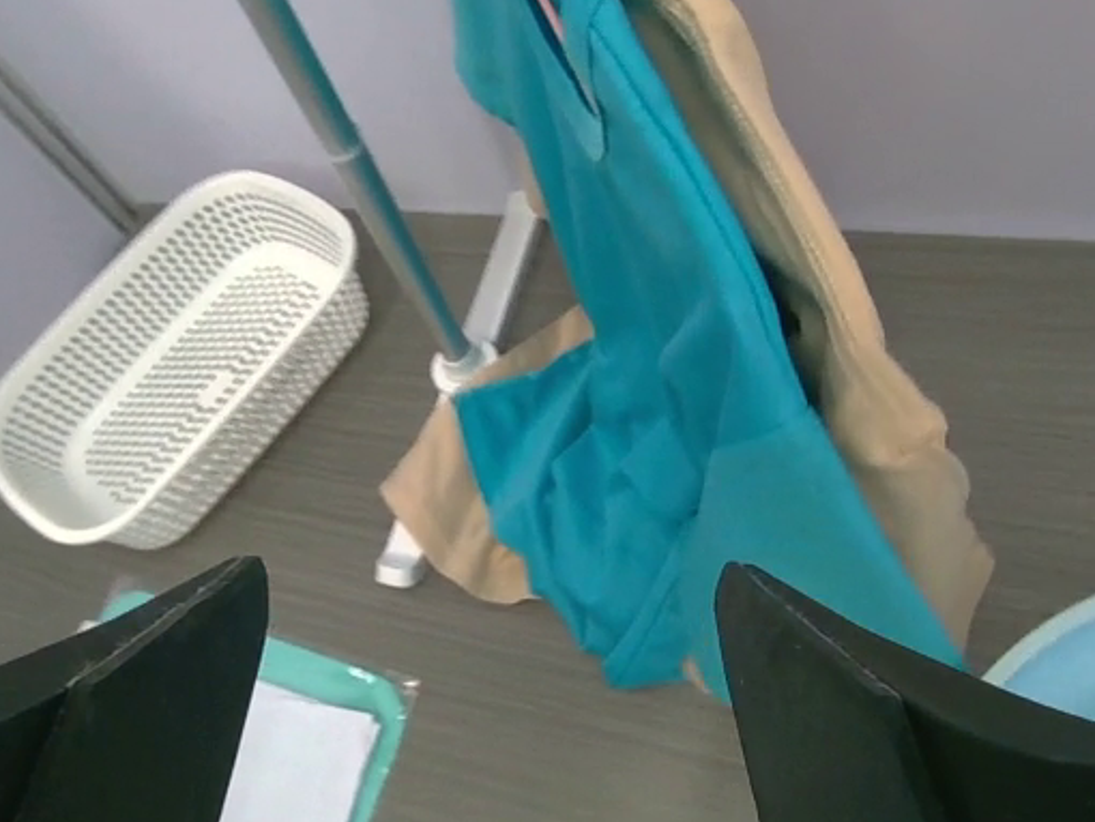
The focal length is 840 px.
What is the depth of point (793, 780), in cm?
10.9
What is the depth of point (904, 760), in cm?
7.9
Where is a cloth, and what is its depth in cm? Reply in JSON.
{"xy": [887, 430], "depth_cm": 21.0}
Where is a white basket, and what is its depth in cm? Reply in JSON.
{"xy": [151, 393], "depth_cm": 80.5}
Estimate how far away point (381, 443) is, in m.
0.702
